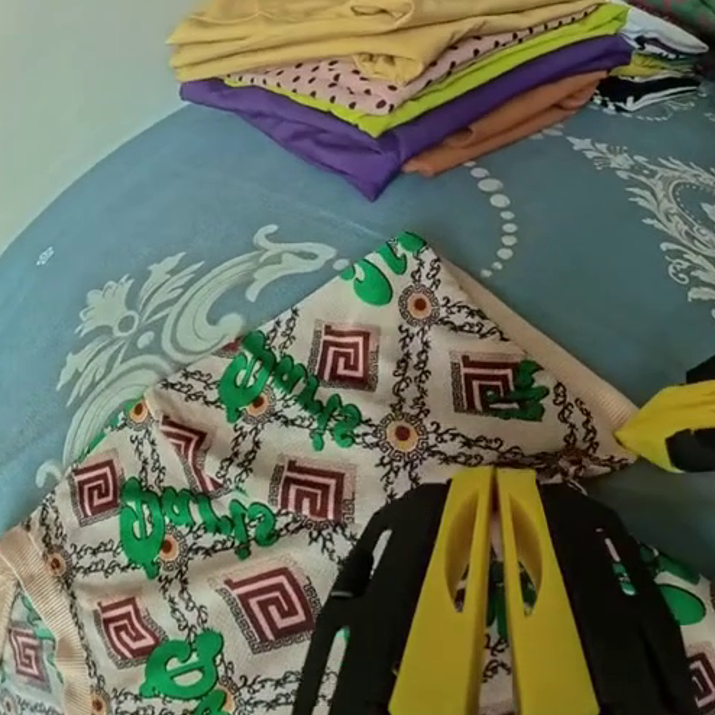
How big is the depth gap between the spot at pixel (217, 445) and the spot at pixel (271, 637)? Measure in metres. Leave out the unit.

0.058

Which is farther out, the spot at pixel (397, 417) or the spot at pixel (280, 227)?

spot at pixel (280, 227)

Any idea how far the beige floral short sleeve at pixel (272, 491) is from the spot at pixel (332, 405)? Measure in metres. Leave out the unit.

0.053

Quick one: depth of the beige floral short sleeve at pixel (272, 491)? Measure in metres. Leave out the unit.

0.195

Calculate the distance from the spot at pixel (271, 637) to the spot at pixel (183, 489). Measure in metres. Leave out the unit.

0.090

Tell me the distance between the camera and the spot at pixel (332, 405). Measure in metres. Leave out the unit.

0.216

